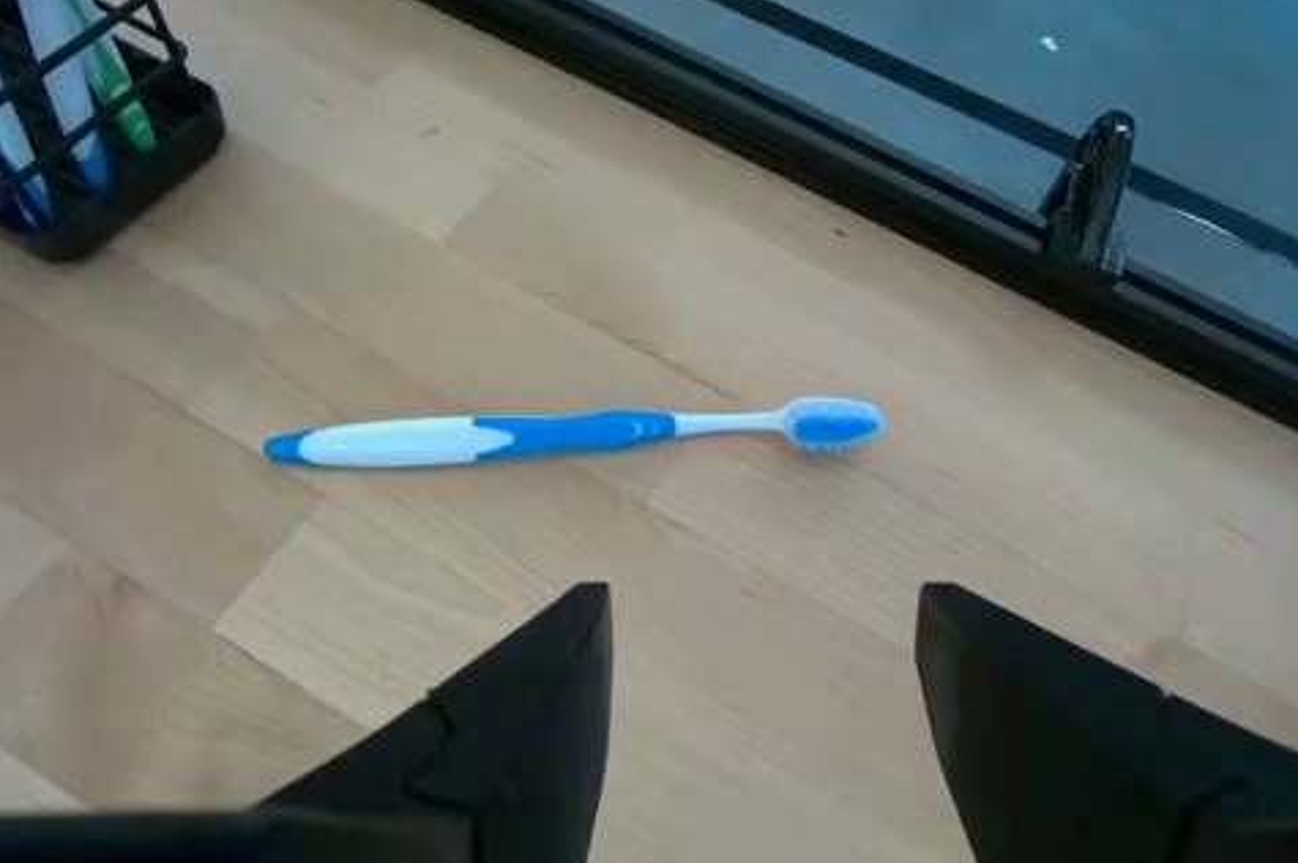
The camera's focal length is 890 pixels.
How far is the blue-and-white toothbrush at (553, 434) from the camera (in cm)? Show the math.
Physical size ≈ 18.1 cm
Edges: (263, 447), (880, 420)
Apparent size = √((880 - 263)² + (447 - 420)²) = 618 px
Distance = focal length × physical size / apparent size = 890 × 18.1 / 618 = 26.1 cm
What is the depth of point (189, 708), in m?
0.222
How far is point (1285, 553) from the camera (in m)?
0.283
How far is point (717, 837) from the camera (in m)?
0.223
